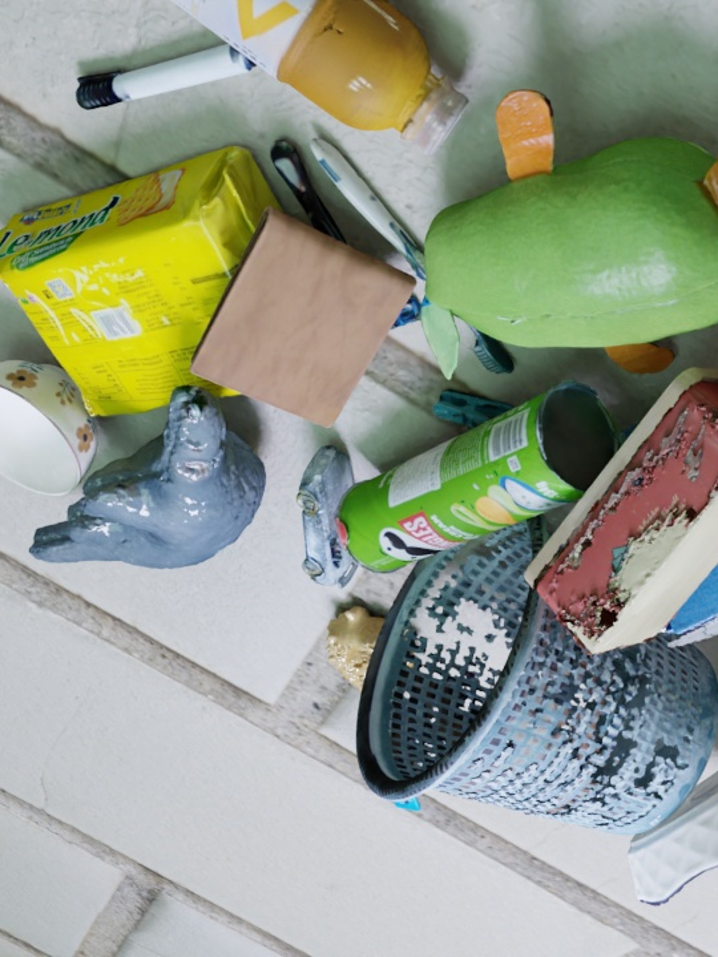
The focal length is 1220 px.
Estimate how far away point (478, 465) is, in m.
0.767
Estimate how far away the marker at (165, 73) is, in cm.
71.8
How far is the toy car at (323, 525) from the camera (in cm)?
91.7
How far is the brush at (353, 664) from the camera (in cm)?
108.0
